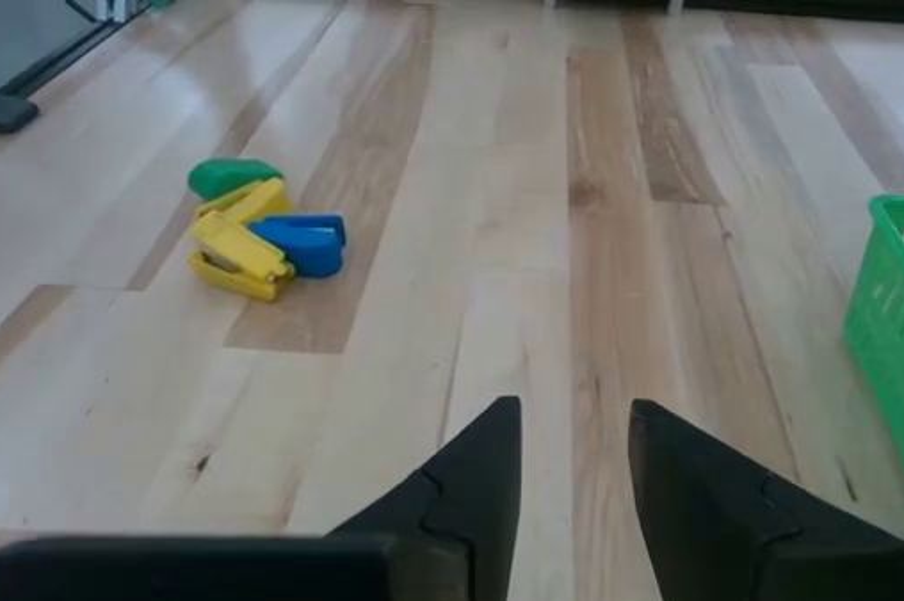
- A card covers exactly one half of the image, right or left. Which half must it be if the yellow stapler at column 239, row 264 is showing?
- right
- The yellow stapler would end up on which side, right or left, if the picture were turned through 360°?
- left
- To set a cup down right next to the blue block at column 310, row 237, which side of the image should it go on, right or left?
- left
